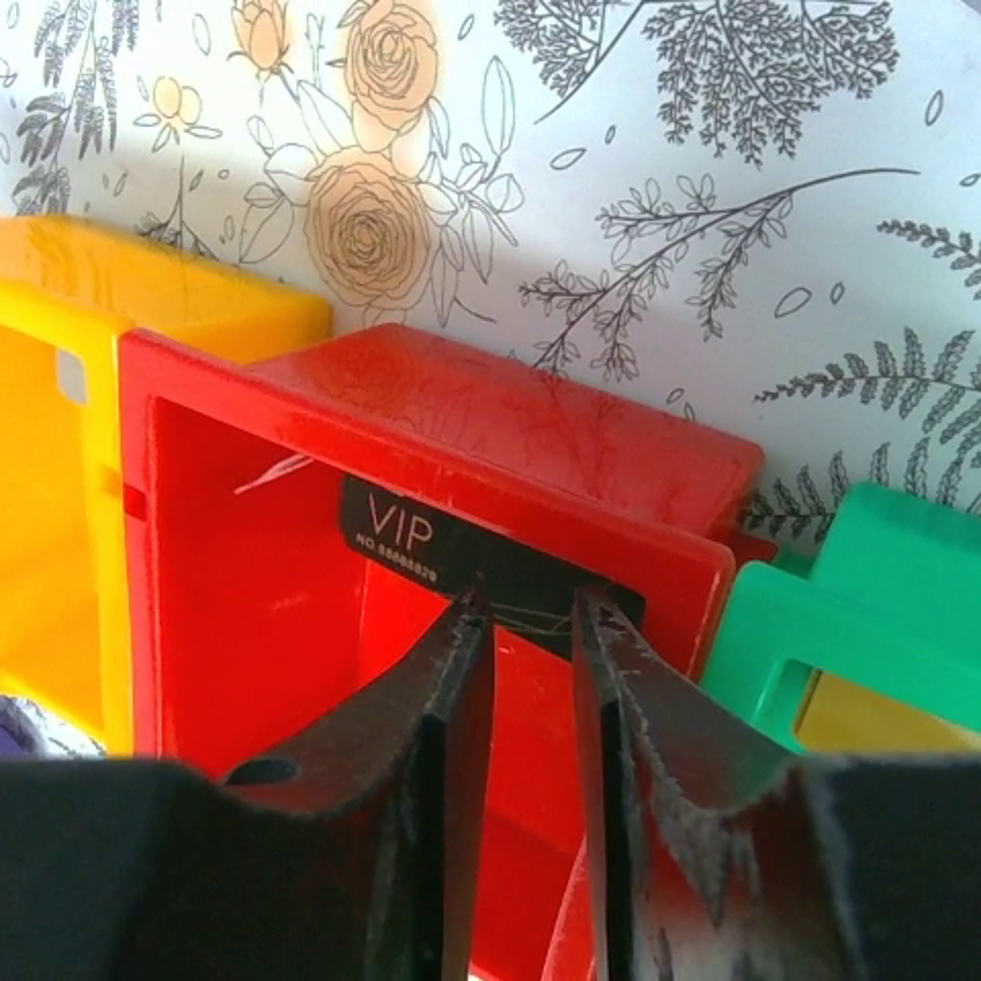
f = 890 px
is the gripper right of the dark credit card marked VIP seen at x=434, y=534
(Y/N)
Y.
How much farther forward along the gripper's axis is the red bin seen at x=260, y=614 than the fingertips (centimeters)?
Moving straight along its axis, the tool tip reaches the level of the red bin seen at x=260, y=614 after 4cm.
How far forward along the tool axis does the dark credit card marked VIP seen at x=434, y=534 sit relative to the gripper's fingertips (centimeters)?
The approach depth from the fingertips to the dark credit card marked VIP seen at x=434, y=534 is about 5cm.
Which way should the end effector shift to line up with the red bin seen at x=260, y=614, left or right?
To line up with the red bin seen at x=260, y=614, the gripper must shift left.
